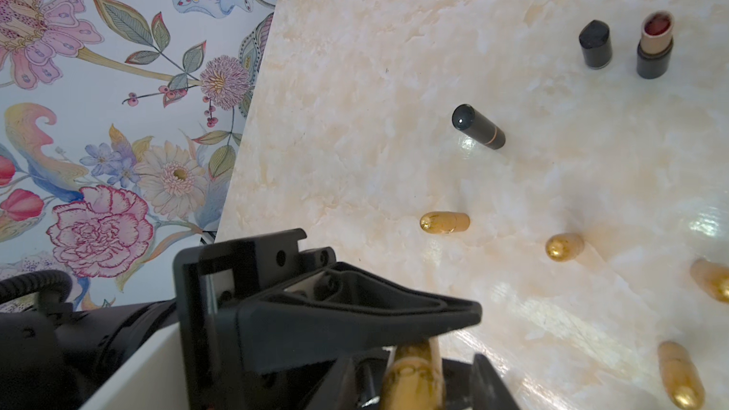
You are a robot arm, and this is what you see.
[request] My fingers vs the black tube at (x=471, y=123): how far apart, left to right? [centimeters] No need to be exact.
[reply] Right 4 centimeters.
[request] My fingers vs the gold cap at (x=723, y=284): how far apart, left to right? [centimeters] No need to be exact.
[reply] Right 16 centimeters.
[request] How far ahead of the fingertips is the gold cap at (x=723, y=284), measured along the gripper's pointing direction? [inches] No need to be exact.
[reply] Roughly 3 inches.
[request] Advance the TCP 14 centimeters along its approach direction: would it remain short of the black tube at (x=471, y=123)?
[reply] Yes.
